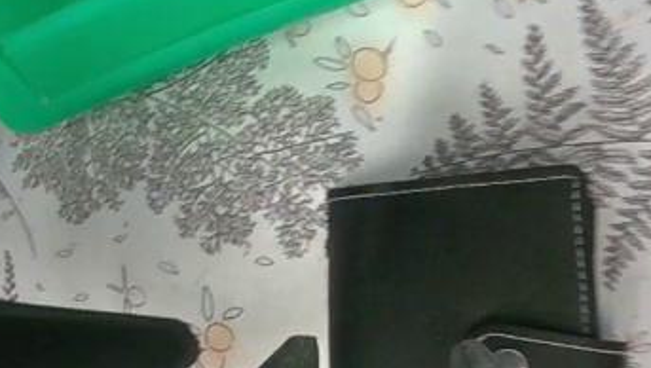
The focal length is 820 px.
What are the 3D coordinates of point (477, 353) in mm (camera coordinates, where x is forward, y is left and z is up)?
(134, -25, -28)

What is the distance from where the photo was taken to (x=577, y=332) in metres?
0.209

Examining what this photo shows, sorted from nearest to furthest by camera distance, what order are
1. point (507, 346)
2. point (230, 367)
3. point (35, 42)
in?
point (507, 346) → point (35, 42) → point (230, 367)

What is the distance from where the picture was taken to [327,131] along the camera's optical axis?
0.250 metres

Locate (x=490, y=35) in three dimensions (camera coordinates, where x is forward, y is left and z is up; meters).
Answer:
(0.236, -0.048, 0.042)

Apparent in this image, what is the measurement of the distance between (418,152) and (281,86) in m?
0.047

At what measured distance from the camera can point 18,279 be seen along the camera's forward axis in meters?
0.282

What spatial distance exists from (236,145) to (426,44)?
6.6cm

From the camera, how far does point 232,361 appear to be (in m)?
0.257

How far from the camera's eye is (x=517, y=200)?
8.57 inches

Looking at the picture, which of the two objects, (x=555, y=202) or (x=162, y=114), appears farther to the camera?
(x=162, y=114)

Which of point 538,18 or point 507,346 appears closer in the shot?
point 507,346

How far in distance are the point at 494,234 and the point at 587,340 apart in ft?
0.121

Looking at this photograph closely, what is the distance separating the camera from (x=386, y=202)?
0.752 ft

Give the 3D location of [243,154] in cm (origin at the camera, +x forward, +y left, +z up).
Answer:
(25.8, 2.5, 0.9)

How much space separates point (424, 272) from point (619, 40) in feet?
0.275

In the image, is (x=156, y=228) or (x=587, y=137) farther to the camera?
(x=156, y=228)

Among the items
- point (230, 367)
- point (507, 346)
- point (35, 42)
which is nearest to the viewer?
point (507, 346)

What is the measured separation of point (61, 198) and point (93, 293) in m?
0.033

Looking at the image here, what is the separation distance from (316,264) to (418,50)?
0.070 meters

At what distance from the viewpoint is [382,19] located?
0.246 meters

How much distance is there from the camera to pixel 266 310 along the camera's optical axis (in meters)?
0.254

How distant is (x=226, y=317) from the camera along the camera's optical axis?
0.258 metres
